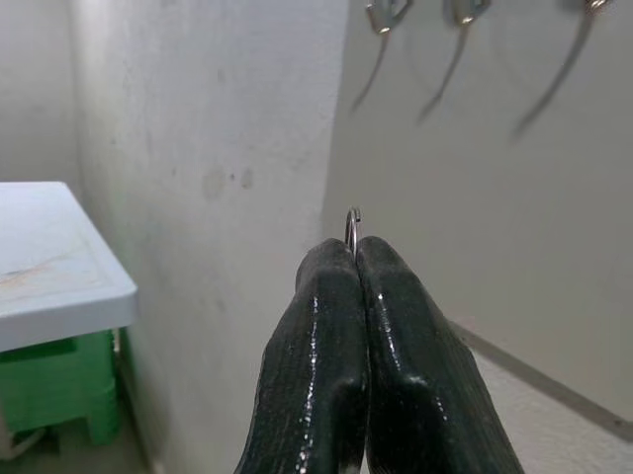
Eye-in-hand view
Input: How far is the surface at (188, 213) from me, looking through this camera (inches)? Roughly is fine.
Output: Around 25 in
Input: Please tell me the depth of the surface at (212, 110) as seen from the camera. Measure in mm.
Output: Around 518 mm
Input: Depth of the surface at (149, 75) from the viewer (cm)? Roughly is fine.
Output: Around 75 cm
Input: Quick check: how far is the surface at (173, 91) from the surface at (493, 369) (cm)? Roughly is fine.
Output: Around 61 cm
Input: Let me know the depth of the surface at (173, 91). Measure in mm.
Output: Around 643 mm
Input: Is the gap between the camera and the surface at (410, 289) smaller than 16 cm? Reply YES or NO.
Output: YES
